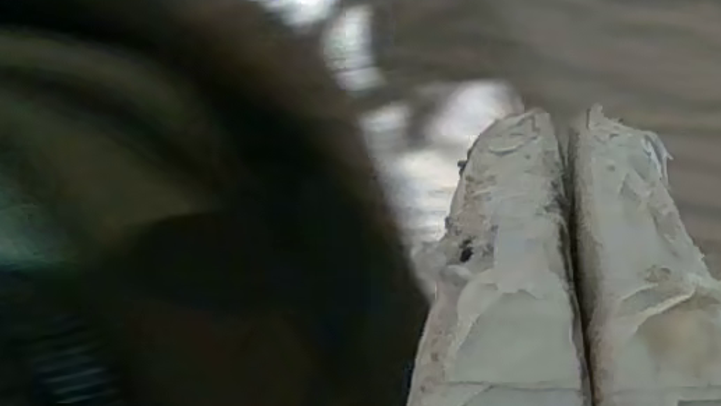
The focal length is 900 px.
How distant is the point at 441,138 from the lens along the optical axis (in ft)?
0.873

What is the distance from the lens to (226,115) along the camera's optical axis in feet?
0.847

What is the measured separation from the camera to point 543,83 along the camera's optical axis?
0.258 meters

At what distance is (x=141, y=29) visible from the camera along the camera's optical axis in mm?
247

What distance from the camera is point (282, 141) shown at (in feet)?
0.864

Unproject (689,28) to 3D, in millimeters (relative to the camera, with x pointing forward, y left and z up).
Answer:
(250, -95, 50)

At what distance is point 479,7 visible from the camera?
0.810 feet

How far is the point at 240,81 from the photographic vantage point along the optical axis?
0.255m

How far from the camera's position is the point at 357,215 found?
0.904ft

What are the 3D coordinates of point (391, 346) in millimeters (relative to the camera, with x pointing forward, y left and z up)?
(292, -11, -46)

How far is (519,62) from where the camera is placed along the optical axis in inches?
10.01
